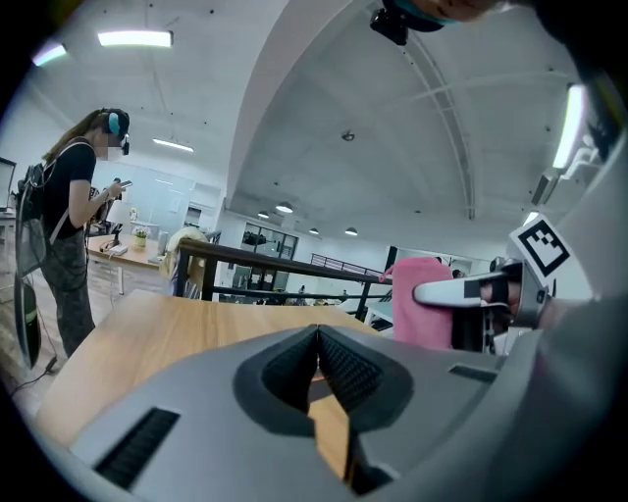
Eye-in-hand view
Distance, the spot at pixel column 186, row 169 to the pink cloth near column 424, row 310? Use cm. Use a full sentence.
Taking depth into account, the spot at pixel column 186, row 169 and the pink cloth near column 424, row 310 are 579 cm apart.

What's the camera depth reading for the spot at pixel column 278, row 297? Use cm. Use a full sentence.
As far as I can tell, the spot at pixel column 278, row 297 is 94 cm from the camera.

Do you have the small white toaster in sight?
no

